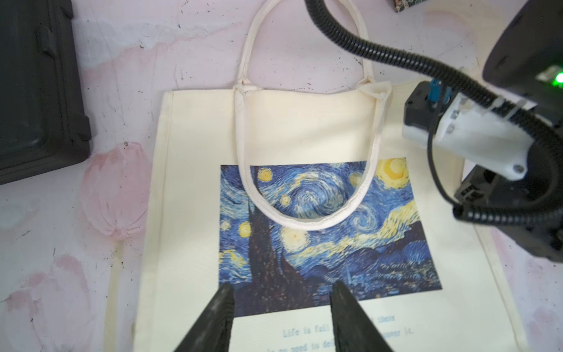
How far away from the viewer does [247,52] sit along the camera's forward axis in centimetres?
29.3

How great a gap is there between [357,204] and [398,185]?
0.200 ft

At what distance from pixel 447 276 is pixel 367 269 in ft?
0.319

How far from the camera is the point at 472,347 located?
9.65 inches

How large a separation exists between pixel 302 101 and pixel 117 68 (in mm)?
245

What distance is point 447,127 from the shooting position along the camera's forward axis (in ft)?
0.556

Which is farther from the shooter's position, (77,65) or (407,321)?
(77,65)

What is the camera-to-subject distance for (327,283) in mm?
243

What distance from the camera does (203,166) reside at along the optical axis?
26.4cm

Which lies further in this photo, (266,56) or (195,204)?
(266,56)

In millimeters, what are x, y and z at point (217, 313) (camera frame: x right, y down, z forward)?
(-22, 45, 76)

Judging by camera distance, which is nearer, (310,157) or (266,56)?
(310,157)

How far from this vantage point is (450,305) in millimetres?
250

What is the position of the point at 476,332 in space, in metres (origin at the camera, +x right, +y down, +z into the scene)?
(0.222, 0.167, 0.248)

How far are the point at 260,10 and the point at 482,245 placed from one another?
0.412 meters

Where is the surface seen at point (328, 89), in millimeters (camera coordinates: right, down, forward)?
(63, -109, 289)

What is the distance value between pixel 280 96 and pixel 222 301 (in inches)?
9.73

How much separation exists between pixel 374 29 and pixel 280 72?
0.509ft

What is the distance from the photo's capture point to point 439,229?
10.30 inches

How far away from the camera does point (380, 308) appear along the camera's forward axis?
242mm

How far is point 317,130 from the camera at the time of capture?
27.6 centimetres
